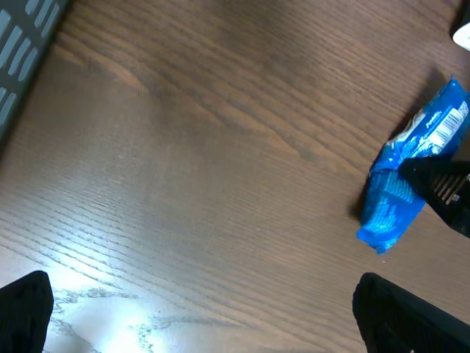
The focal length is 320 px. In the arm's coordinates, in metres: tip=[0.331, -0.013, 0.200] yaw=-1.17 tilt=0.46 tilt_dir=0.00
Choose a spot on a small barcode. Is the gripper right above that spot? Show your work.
Small barcode: pixel (441, 136)
Spot straight below the gripper: (156, 206)
Gap right in the picture ≈ 0.271 m
Gap up in the picture ≈ 0.068 m
Picture right, in the arm's axes = (cos(yaw), sin(yaw)) = (cos(-1.17), sin(-1.17)) = (0.390, -0.921)
Picture up, in the arm's axes = (-sin(yaw), cos(yaw)) = (0.921, 0.390)
Move = gap right * picture right + gap up * picture up = 0.271 * (0.390, -0.921) + 0.068 * (0.921, 0.390) = (0.168, -0.223) m
New position = tip + move = (0.331, -0.013) + (0.168, -0.223) = (0.499, -0.236) m
Length of the move = sqrt(0.168^2 + (-0.223)^2) = 0.279 m
Lined up (within 0.02 m)? 0.279 >= 0.02, so no
